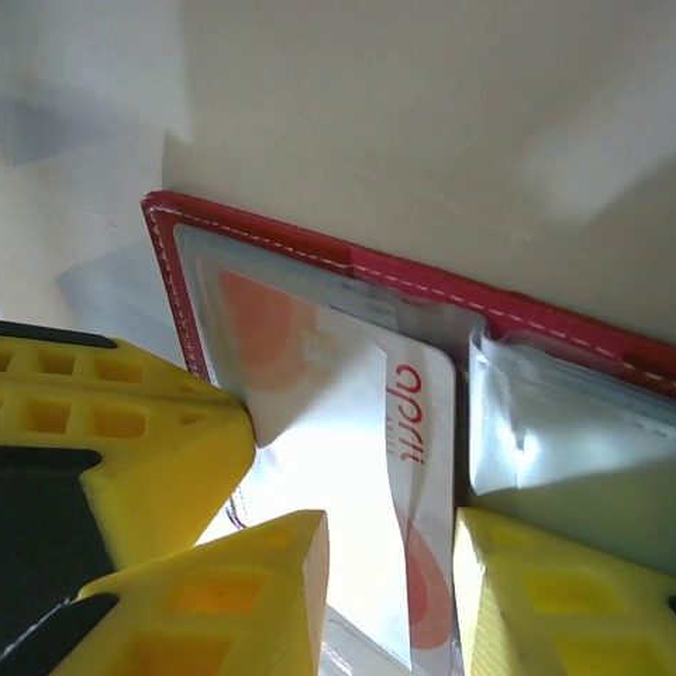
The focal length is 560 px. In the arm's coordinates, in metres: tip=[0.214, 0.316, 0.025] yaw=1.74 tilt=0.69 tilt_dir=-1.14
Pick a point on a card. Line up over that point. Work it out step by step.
Card: at (361, 479)
Going straight down, the gripper lands at: (417, 509)
Gap right in the picture ≈ -0.013 m
Gap up in the picture ≈ -0.002 m
Picture right, in the arm's axes = (cos(yaw), sin(yaw)) = (cos(1.74), sin(1.74)) = (-0.168, 0.986)
Picture up, in the arm's axes = (-sin(yaw), cos(yaw)) = (-0.986, -0.168)
Move = gap right × picture right + gap up × picture up = -0.013 × (-0.168, 0.986) + (-0.002) × (-0.986, -0.168) = (0.004, -0.012) m
Goal = tip + move = (0.214, 0.316) + (0.004, -0.012) = (0.218, 0.304) m
Distance to move = √(0.004² + (-0.012)²) = 0.013 m
Already lined up (within 0.02 m)? 0.013 < 0.02, so yes
